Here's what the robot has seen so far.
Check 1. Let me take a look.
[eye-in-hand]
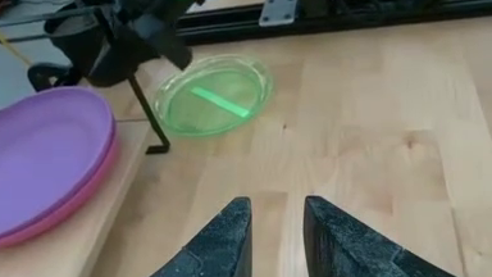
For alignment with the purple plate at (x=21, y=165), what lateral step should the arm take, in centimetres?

left by 23

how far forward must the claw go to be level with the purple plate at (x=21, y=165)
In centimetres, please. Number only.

29

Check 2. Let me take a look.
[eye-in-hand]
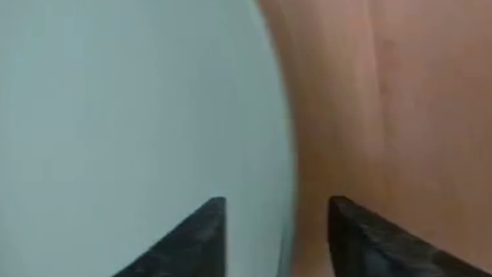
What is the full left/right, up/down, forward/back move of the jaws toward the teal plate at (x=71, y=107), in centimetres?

left by 7; up by 2; forward by 5

